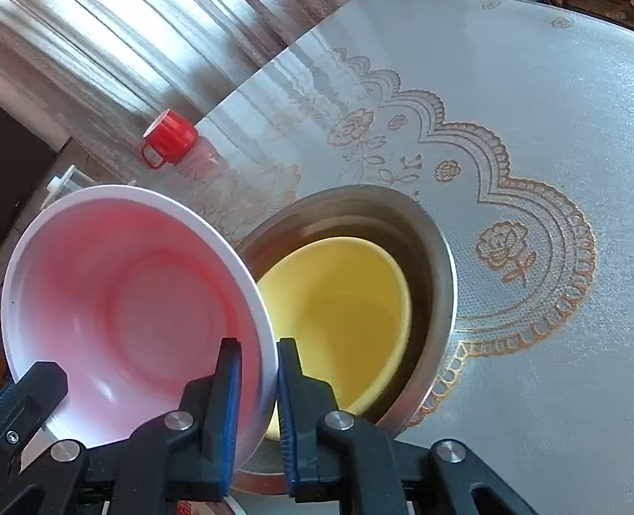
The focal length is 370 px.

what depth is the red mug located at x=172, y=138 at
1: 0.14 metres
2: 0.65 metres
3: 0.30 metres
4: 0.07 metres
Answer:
2
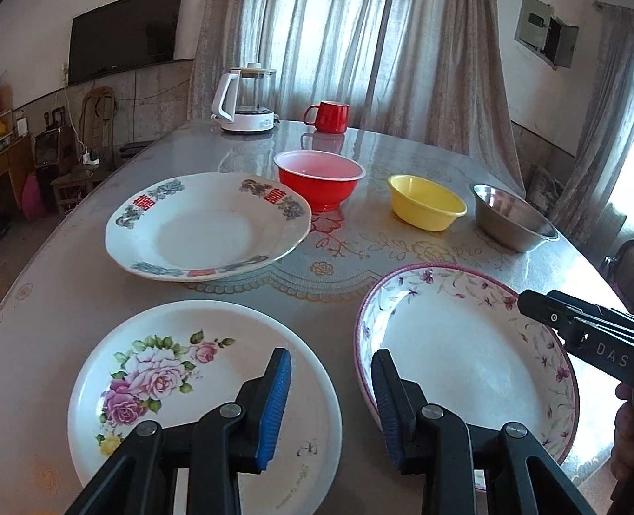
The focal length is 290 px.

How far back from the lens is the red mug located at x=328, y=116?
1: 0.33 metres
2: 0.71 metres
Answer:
2
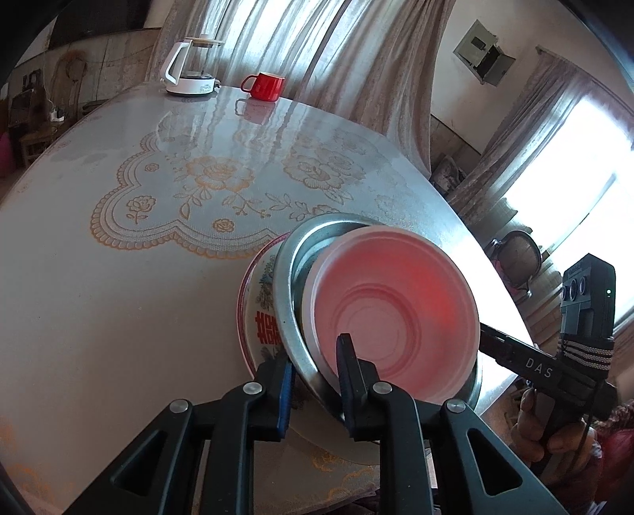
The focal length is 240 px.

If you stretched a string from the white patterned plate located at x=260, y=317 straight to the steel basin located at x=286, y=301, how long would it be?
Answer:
0.03 metres
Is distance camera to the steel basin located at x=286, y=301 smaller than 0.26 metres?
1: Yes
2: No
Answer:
1
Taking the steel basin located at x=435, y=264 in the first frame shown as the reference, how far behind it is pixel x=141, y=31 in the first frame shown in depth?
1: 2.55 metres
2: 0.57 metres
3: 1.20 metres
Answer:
3
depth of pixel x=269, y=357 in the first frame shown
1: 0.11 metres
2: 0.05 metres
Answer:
1
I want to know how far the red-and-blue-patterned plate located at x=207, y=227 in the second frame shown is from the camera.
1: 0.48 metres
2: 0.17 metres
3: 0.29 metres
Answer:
3
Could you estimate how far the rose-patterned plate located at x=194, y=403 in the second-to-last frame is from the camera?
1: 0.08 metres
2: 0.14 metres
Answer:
2
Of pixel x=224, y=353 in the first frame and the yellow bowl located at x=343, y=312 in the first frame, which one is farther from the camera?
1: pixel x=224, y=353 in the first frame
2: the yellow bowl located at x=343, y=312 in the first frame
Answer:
2
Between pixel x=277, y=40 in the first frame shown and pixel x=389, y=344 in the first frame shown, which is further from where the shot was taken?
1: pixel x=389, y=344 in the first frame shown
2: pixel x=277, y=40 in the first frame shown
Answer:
2
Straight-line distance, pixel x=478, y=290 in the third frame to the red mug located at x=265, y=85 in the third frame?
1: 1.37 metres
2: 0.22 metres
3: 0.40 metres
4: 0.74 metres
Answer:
4
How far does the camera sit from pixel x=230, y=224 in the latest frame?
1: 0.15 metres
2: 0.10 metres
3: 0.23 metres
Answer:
3
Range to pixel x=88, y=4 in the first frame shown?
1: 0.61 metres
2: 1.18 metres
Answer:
2
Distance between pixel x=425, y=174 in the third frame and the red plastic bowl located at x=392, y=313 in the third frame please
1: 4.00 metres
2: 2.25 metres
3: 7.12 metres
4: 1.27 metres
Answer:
2
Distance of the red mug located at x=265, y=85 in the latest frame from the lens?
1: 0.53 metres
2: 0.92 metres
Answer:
1
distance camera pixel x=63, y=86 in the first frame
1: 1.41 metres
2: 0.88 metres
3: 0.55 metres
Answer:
1
